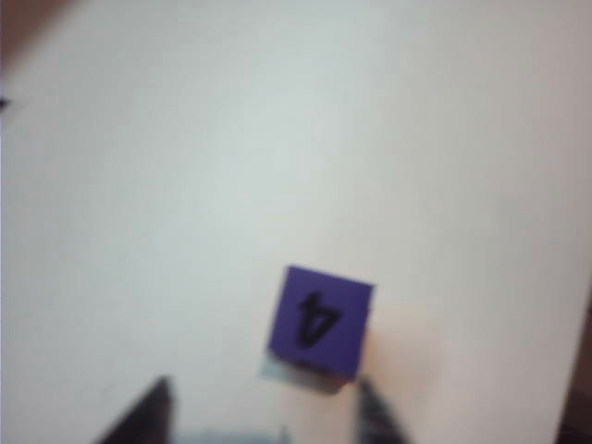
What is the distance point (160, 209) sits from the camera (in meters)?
0.38

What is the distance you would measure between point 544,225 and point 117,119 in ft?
1.32

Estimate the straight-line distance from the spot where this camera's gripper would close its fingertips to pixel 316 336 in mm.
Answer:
132

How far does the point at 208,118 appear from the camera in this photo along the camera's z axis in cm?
41.5

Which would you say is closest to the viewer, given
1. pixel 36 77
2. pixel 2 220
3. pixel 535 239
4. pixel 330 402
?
pixel 330 402

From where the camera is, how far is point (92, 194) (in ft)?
1.26

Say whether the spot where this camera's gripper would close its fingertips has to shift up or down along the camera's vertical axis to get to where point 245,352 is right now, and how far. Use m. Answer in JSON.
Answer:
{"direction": "down", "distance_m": 0.061}

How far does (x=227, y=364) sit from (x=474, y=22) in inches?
16.73

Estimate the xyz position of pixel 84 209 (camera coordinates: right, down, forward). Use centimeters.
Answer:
(-19.7, -1.2, 37.9)

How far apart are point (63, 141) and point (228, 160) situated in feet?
0.55

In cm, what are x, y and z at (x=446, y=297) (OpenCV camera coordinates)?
(11.1, 5.8, 32.7)

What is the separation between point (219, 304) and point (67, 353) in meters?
0.12

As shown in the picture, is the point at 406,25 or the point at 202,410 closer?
the point at 202,410

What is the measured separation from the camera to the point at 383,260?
34.3 cm

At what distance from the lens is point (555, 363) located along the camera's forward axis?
0.30 m

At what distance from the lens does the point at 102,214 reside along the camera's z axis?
1.235 ft

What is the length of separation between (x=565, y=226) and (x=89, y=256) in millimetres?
399

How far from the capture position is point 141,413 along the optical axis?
0.08 metres

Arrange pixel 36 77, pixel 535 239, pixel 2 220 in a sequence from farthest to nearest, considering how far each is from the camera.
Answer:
pixel 36 77 → pixel 2 220 → pixel 535 239

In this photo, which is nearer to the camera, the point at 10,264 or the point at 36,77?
the point at 10,264

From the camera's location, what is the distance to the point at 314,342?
0.730ft

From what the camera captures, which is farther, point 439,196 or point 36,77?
point 36,77

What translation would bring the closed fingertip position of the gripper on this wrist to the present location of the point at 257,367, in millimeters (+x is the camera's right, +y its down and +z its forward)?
(-25, 70, 219)

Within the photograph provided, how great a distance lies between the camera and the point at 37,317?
341mm

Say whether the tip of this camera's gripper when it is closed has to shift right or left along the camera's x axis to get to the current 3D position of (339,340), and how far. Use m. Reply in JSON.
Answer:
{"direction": "right", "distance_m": 0.028}

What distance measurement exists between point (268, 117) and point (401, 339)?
0.24m

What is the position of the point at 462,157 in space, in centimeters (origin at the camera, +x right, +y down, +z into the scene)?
(14.4, -5.9, 38.0)
